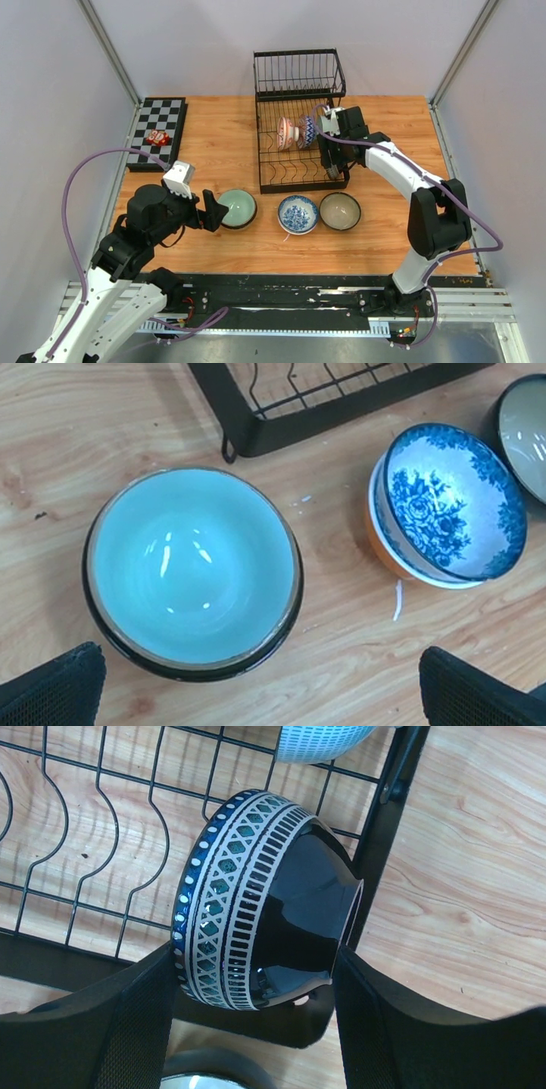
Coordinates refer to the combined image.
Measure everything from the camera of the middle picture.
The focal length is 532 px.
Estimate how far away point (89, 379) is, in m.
0.391
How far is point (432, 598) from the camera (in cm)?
42.3
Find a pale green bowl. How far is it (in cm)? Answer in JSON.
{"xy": [193, 571], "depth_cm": 33.6}
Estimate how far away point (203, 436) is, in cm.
40.5
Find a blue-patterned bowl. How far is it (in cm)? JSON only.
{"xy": [450, 501], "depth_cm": 41.2}
